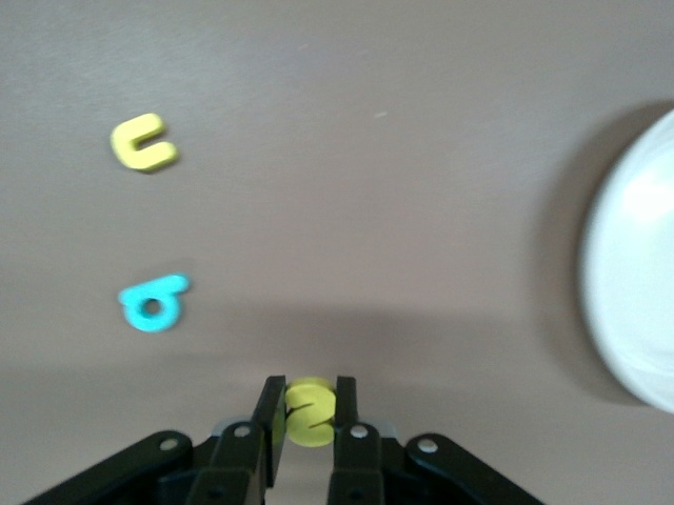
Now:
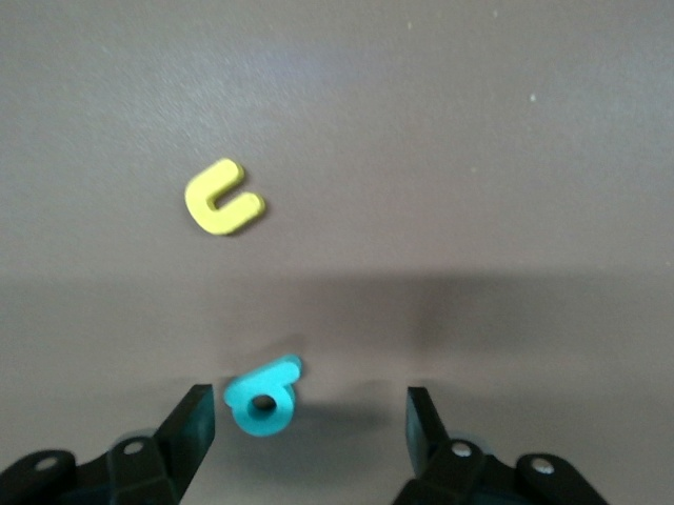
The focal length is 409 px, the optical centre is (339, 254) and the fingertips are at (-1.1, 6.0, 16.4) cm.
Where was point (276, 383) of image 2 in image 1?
[164, 290]
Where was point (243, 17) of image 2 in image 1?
[181, 11]
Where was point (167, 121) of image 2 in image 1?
[106, 75]
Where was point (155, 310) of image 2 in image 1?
[71, 222]
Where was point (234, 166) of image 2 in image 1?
[156, 120]
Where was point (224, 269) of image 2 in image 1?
[136, 198]
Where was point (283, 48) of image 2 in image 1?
[209, 41]
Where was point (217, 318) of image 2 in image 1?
[124, 236]
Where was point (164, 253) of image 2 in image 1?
[87, 177]
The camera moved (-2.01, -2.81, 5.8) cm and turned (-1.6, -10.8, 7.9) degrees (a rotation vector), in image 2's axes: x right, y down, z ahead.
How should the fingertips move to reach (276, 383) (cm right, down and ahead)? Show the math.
Match in image 1: (164, 290)
Lens distortion: small
Corrected for the turn = (164, 290) rotated by (1.6, 10.8, -7.9) degrees = (255, 294)
Disparity in y = 294 - 383 = -89 px
Pixels from centre = 294 - 254 = 40 px
Depth = (focal length × move down - pixels from centre × move ahead) / disparity = (409 × (-2.81) - 40 × 5.8) / (-89) = (-1149.29 - 232) / (-89) = -1381.29 / (-89) = 15.5 cm
Right of the camera = (x - centre x) × depth / focal length = (276 - 339) × 15.5 / 409 = -2.4 cm
Down from the camera = (y - centre y) × depth / focal length = (383 - 254) × 15.5 / 409 = 4.9 cm
Offset = (right, down, depth) - fingertips = (-2.4, 4.9, 15.5) - (-1.1, 6.0, 16.4) = (-1.3, -1.1, -0.9) cm
If I closed now, would that point be between the fingertips? maybe
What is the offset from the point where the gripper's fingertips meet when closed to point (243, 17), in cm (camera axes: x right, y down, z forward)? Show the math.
Match in image 1: (181, 11)
Lens distortion: small, but the shift is too small to rely on once the turn is undone
Depth by eye ≈ 14.9 cm
Right of the camera = (x - centre x) × depth / focal length = (243 - 339) × 14.9 / 409 = -3.5 cm
Down from the camera = (y - centre y) × depth / focal length = (17 - 254) × 14.9 / 409 = -8.6 cm
Offset = (right, down, depth) - fingertips = (-3.5, -8.6, 14.9) - (-1.1, 6.0, 16.4) = (-2.4, -14.6, -1.5) cm
If I closed now, would that point be between the fingertips? no
